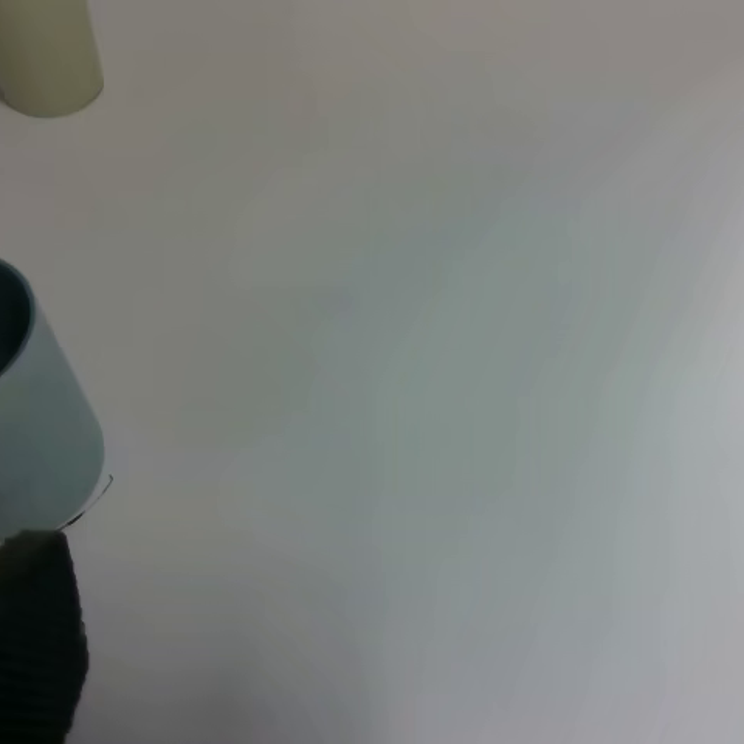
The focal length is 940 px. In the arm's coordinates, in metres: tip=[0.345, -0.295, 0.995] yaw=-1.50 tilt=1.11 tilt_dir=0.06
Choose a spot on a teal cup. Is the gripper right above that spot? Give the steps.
Teal cup: pixel (11, 411)
Spot straight below the gripper: below the image
Offset right in the image ~ -0.112 m
Offset up in the image ~ 0.101 m
Image right, in the arm's axes = (cos(yaw), sin(yaw)) = (cos(-1.50), sin(-1.50)) = (0.071, -0.997)
Image up, in the arm's axes = (-sin(yaw), cos(yaw)) = (0.997, 0.071)
Move = offset right * image right + offset up * image up = -0.112 * (0.071, -0.997) + 0.101 * (0.997, 0.071) = (0.093, 0.119) m
Target = tip + move = (0.345, -0.295) + (0.093, 0.119) = (0.438, -0.176) m
Distance to move = sqrt(0.093**2 + 0.119**2) = 0.151 m
Lined up (within 0.02 m)? 0.151 >= 0.02, so no
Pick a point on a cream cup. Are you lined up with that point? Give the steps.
Cream cup: pixel (37, 53)
Spot straight below the gripper: below the image
Offset right in the image ~ -0.168 m
Offset up in the image ~ 0.313 m
Image right, in the arm's axes = (cos(yaw), sin(yaw)) = (cos(-1.50), sin(-1.50)) = (0.071, -0.997)
Image up, in the arm's axes = (-sin(yaw), cos(yaw)) = (0.997, 0.071)
Move = offset right * image right + offset up * image up = -0.168 * (0.071, -0.997) + 0.313 * (0.997, 0.071) = (0.300, 0.190) m
Target = tip + move = (0.345, -0.295) + (0.300, 0.190) = (0.645, -0.105) m
Distance to move = sqrt(0.300**2 + 0.190**2) = 0.355 m
Lined up (within 0.02 m)? 0.355 >= 0.02, so no
